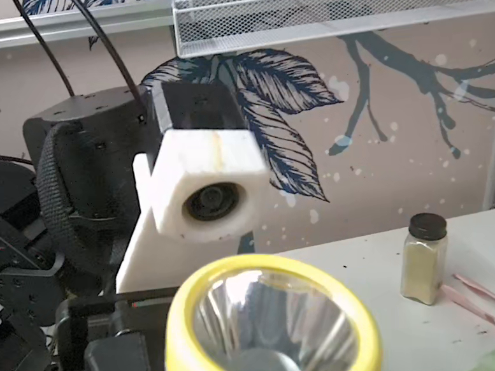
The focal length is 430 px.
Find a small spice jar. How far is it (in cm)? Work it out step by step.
Pixel: (425, 244)
Edges: (418, 300), (429, 213)
Size in the image = sqrt((429 - 418)^2 + (300 - 213)^2) = 88 px
Actual size: about 10.9 cm
Depth = focal length * actual size / size in the image = 430 * 10.9 / 88 = 53.3 cm
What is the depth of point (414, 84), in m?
0.681
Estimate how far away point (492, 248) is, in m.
0.641
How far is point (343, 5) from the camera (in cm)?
56.2
